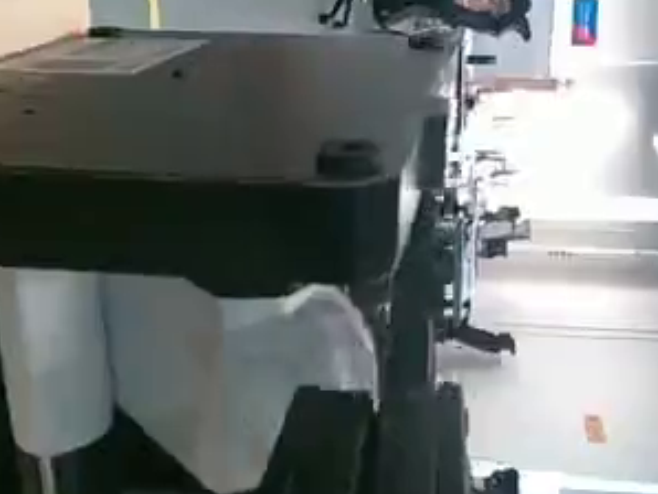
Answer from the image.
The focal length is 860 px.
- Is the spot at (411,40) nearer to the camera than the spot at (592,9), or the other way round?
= spot at (411,40)
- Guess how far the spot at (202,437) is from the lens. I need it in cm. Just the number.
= 21.5
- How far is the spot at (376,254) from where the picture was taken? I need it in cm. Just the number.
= 17.3
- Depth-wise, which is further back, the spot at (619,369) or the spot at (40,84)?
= spot at (619,369)
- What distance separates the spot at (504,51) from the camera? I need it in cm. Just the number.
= 648.8
